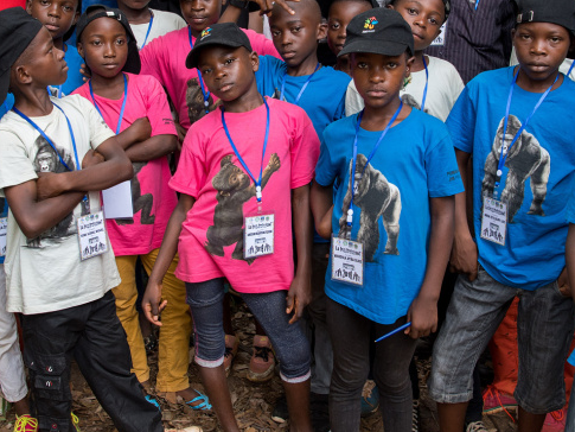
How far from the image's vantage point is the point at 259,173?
2943 mm

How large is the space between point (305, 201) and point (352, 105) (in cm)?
51

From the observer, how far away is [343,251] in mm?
2797

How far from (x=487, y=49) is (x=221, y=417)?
2157 millimetres

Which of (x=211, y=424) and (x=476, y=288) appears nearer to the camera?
(x=476, y=288)

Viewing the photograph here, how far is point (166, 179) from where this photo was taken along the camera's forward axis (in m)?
3.53

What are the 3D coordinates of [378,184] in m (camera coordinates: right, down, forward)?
(0.34, -0.12, 2.70)

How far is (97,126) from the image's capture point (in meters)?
3.02

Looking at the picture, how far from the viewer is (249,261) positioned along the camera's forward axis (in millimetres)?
2982

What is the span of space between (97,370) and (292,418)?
0.89 meters

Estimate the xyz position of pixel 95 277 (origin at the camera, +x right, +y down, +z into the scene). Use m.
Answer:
(-0.80, 0.25, 3.04)

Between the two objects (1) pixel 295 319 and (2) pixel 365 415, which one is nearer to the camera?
(1) pixel 295 319

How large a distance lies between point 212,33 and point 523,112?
1.26m

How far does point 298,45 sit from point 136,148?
0.87 metres

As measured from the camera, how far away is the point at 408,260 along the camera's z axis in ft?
8.91

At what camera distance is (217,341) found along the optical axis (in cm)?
317

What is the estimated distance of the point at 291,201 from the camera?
9.99 ft

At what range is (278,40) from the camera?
3.23 meters

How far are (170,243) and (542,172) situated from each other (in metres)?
1.53

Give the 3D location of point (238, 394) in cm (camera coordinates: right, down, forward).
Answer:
(-25, 92, 387)

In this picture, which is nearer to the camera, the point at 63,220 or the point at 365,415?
the point at 63,220
